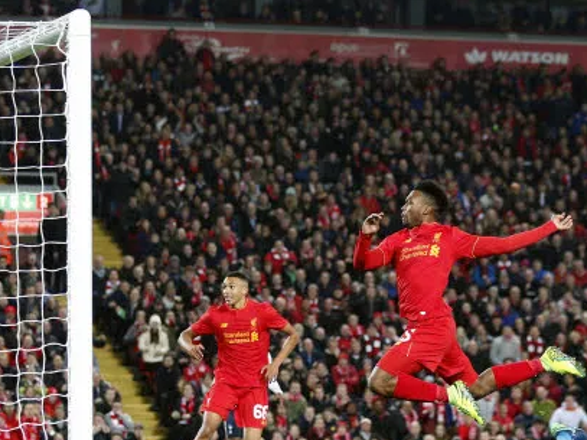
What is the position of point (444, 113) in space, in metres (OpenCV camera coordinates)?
(3.33, -2.35, 36.16)

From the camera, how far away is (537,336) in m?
28.5

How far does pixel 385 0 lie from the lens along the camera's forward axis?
139ft

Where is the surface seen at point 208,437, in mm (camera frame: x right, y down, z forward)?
(-820, 2103, 15667)

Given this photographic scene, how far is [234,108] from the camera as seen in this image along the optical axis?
3361 cm

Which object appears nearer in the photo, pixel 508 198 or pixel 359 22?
pixel 508 198

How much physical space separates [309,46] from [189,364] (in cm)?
1513

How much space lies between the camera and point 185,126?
32683mm

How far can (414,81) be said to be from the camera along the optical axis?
1466 inches

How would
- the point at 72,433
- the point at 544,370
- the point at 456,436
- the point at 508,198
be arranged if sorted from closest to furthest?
the point at 72,433 → the point at 544,370 → the point at 456,436 → the point at 508,198

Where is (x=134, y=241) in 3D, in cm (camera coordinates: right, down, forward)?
(-284, 39, 2902)

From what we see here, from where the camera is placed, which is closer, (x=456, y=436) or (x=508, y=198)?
(x=456, y=436)

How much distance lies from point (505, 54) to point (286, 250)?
549 inches

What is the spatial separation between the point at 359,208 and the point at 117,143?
4938 mm

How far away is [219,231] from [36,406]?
706cm

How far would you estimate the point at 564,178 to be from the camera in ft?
114

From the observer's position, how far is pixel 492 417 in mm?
26870

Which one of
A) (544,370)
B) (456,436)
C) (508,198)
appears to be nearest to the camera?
(544,370)

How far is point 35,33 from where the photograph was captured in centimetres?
1085

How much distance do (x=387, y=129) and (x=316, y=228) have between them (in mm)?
4828

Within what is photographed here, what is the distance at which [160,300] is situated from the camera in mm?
27109

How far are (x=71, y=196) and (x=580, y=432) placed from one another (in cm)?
440

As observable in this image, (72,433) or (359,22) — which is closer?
(72,433)
